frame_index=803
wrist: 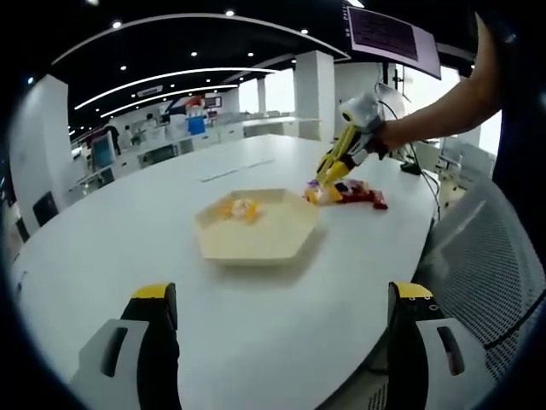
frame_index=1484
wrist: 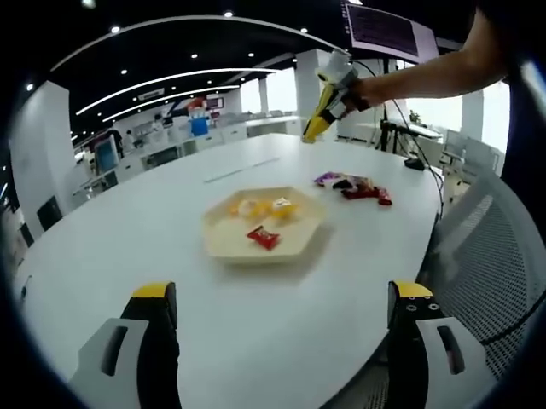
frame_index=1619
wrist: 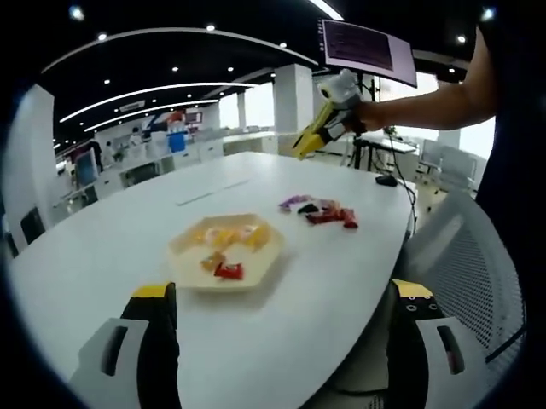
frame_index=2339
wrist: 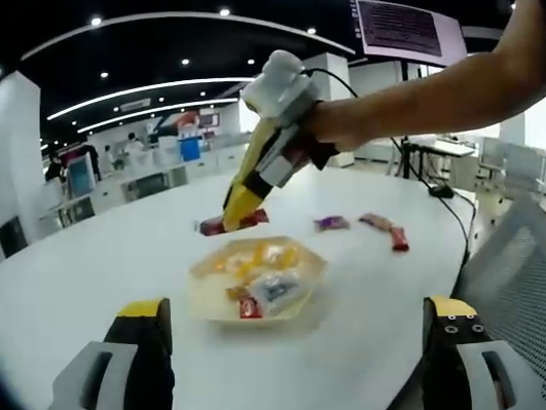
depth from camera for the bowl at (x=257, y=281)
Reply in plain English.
12.5 inches from the camera.

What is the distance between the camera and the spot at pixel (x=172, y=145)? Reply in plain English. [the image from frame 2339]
Roughly 91.4 inches from the viewpoint.

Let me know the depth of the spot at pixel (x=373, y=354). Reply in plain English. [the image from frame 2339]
It's roughly 7.0 inches from the lens.

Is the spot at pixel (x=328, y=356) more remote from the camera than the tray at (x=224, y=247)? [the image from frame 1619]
no

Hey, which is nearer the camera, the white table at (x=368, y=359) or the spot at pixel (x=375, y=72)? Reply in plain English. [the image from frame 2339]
The nearer one is the white table at (x=368, y=359).

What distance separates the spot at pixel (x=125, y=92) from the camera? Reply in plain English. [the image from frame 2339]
Close to 148.9 inches.

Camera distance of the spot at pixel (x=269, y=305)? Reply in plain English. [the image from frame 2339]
Roughly 10.4 inches.

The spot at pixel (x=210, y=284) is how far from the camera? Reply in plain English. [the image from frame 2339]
The depth is 13.0 inches.

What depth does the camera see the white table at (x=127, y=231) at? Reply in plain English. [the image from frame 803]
About 12.3 inches.

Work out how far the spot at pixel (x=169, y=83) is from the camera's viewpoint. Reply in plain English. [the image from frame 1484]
Estimated at 158.1 inches.

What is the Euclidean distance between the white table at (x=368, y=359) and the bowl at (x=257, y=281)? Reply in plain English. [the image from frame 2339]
Roughly 7.7 inches.

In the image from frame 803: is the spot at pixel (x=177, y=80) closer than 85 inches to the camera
no

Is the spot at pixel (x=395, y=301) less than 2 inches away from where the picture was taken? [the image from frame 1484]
no

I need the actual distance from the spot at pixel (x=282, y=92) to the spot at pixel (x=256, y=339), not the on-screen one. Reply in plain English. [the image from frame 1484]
I get 241.0 inches.

